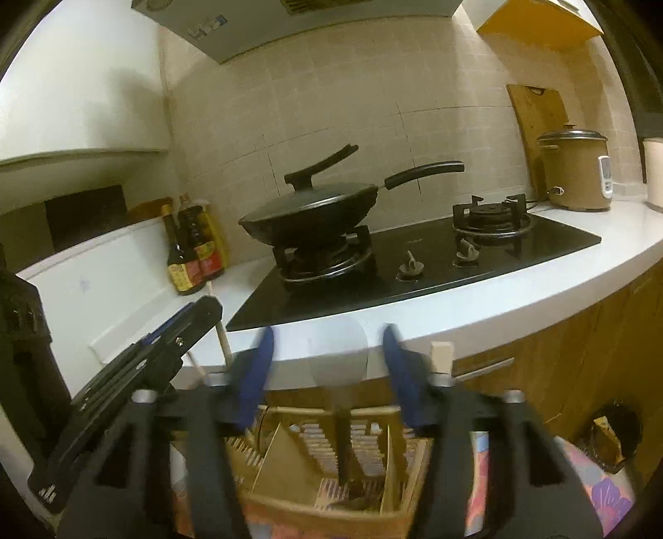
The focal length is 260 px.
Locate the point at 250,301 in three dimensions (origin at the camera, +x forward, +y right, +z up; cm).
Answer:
(47.4, -15.5, -6.1)

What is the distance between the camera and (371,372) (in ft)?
0.915

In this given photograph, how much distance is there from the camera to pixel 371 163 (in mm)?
748

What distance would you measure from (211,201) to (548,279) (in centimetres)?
95.9

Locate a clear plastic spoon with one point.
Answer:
(340, 361)

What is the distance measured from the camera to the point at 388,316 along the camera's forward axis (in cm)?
31.3

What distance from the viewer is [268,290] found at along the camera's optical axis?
1.681 feet

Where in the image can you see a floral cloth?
[597,489]

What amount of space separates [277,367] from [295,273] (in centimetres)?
27.6

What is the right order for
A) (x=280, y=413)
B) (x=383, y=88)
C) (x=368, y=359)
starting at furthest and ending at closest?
(x=383, y=88)
(x=368, y=359)
(x=280, y=413)

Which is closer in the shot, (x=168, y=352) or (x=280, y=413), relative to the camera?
(x=168, y=352)

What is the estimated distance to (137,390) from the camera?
6.4cm

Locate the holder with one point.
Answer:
(332, 469)

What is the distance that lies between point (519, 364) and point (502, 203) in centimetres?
35.4

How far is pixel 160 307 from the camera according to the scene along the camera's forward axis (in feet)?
1.980

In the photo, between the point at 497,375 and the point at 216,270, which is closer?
the point at 497,375

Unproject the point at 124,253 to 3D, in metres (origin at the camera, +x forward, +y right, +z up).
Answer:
(0.511, -0.548, 0.045)

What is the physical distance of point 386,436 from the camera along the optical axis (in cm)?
15.1

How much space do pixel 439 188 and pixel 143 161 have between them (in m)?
1.074

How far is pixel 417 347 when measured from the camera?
0.862 ft
